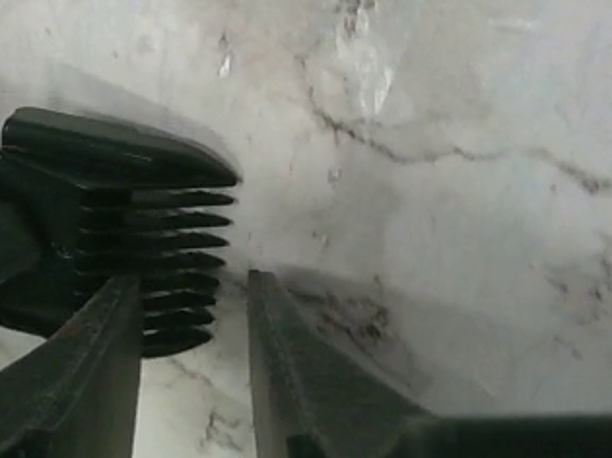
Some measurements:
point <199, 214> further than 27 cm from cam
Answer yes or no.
No
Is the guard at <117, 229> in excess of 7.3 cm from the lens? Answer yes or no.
Yes
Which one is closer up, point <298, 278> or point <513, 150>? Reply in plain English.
Point <513, 150> is nearer the lens.
